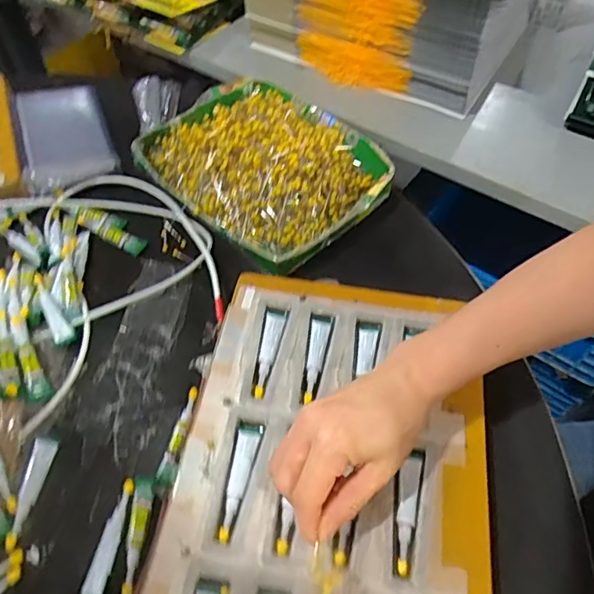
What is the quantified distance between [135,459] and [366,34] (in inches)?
22.87

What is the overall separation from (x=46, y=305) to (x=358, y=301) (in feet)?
0.968

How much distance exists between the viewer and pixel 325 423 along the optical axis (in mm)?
313

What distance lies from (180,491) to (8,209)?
1.269 feet

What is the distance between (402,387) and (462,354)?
0.154ft

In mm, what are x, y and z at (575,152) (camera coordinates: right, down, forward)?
(370, -192, 696)

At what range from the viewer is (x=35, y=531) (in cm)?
39.6

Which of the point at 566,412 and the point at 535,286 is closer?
the point at 535,286

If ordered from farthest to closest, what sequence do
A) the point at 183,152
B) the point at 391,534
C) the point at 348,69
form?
the point at 348,69, the point at 183,152, the point at 391,534

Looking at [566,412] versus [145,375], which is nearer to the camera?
[145,375]

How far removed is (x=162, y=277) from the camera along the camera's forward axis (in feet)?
1.765

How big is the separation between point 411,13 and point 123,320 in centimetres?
49.1

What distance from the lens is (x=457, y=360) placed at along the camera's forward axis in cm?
34.4

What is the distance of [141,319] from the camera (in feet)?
1.679

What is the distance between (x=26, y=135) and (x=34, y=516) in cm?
44.5

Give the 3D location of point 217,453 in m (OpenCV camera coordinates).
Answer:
(-0.060, 0.119, 0.397)

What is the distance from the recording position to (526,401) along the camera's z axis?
0.461 meters

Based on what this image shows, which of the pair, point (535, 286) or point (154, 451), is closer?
point (535, 286)

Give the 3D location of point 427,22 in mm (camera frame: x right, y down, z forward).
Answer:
(156, -329, 628)

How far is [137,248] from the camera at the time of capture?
0.560m

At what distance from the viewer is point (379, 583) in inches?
13.69

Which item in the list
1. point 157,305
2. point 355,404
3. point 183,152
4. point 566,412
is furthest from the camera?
point 566,412

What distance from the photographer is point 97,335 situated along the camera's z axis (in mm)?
500
